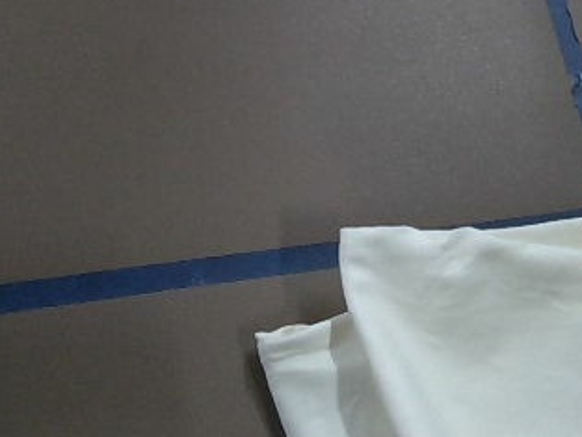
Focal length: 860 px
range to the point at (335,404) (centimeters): 29.2
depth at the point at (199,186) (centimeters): 31.9
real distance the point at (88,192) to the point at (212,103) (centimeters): 5.6
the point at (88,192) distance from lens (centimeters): 31.4
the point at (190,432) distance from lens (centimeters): 29.4
